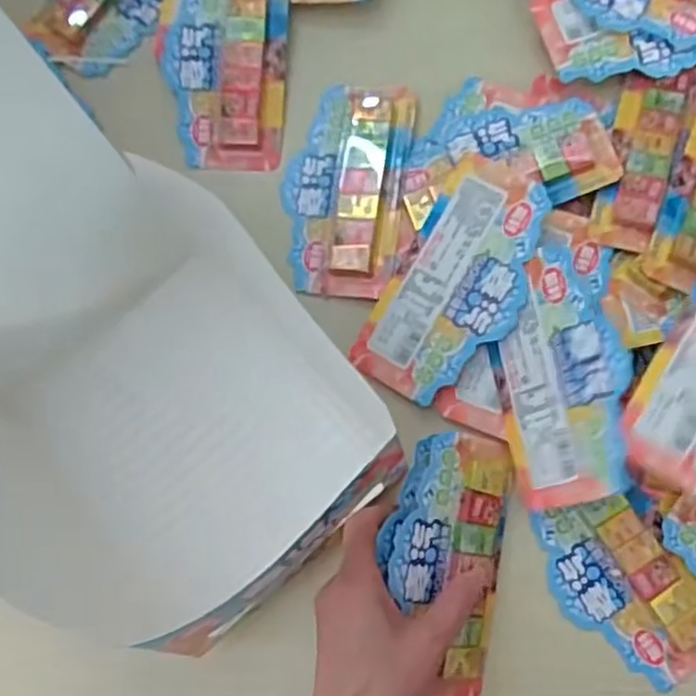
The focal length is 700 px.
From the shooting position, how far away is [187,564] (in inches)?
17.08

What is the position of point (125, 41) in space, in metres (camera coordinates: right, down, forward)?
(-0.147, -0.203, 0.512)

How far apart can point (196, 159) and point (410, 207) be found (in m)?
0.146

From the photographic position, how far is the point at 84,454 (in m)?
0.416

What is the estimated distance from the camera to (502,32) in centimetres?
48.6

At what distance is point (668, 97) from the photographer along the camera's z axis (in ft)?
1.464

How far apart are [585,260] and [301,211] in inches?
7.22

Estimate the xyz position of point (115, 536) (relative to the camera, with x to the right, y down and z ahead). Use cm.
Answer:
(-13.6, 11.3, 42.0)

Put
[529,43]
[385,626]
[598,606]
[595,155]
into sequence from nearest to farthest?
1. [385,626]
2. [598,606]
3. [595,155]
4. [529,43]

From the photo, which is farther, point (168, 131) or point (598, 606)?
point (168, 131)

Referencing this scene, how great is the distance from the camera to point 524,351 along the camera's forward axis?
15.88 inches

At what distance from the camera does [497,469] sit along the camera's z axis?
0.398 metres

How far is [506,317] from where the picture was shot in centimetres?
40.7

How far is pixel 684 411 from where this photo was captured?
0.345 meters

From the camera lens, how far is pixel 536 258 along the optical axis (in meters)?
0.405

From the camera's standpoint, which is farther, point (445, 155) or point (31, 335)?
point (445, 155)

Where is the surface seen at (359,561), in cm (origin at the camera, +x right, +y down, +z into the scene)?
(0.6, 10.9, 34.8)

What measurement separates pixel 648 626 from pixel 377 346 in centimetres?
23.2

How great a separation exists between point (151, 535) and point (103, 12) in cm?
35.0

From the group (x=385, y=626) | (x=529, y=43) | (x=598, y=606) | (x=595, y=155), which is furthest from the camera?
(x=529, y=43)

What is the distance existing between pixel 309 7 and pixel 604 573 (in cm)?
40.9

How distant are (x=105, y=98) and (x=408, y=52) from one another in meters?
0.207

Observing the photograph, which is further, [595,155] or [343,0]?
[343,0]
